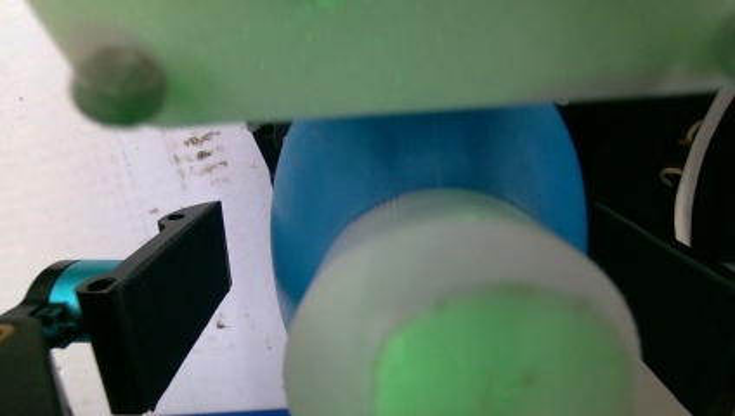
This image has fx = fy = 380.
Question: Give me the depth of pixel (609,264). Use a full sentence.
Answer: The camera sees pixel (609,264) at a depth of 3.6 inches.

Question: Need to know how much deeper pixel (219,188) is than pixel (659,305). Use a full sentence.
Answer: The difference in camera distance, pixel (219,188) minus pixel (659,305), is 7.8 inches.

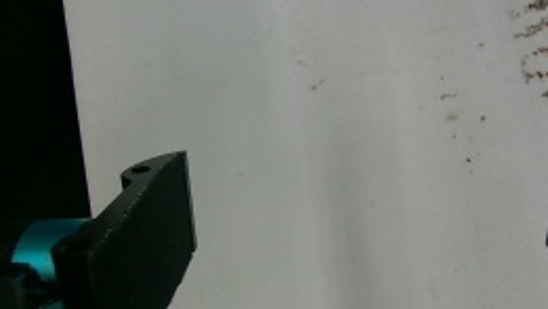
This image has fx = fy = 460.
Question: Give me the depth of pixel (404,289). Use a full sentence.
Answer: The camera sees pixel (404,289) at a depth of 8.3 inches.

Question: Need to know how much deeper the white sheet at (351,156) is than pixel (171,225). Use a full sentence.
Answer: The difference in camera distance, the white sheet at (351,156) minus pixel (171,225), is 4.8 inches.

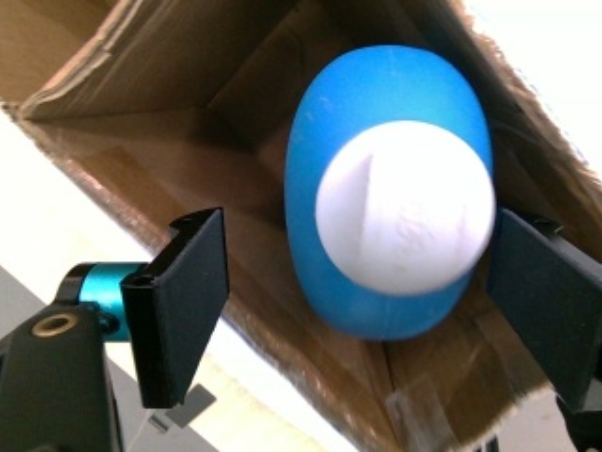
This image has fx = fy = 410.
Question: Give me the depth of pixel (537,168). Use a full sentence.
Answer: The camera sees pixel (537,168) at a depth of 4.5 inches.

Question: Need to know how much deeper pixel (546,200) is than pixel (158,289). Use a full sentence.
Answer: The difference in camera distance, pixel (546,200) minus pixel (158,289), is 1.6 inches.

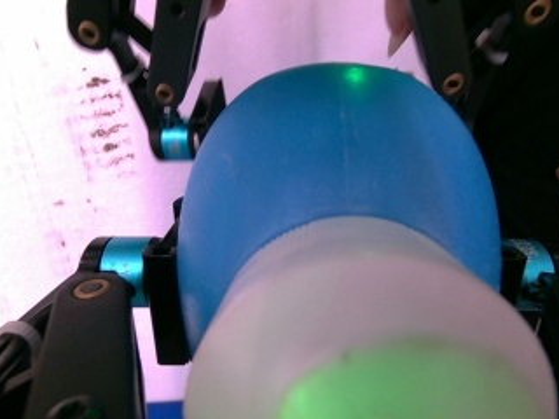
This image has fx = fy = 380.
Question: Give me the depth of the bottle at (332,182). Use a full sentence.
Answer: The camera sees the bottle at (332,182) at a depth of 3.3 inches.

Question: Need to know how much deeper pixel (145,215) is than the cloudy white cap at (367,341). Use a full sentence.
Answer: The difference in camera distance, pixel (145,215) minus the cloudy white cap at (367,341), is 8.9 inches.

